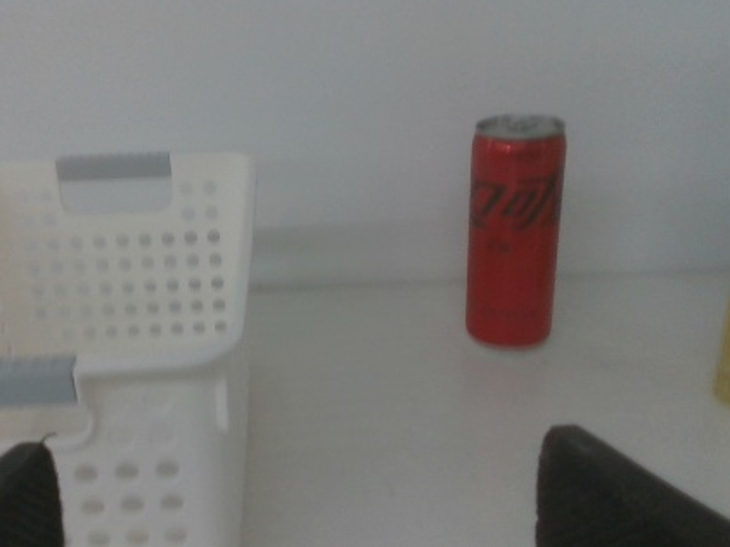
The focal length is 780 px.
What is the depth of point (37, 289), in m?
0.511
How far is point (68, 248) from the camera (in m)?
0.499
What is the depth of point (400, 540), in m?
0.376
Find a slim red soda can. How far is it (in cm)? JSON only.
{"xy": [519, 148], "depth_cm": 45.7}
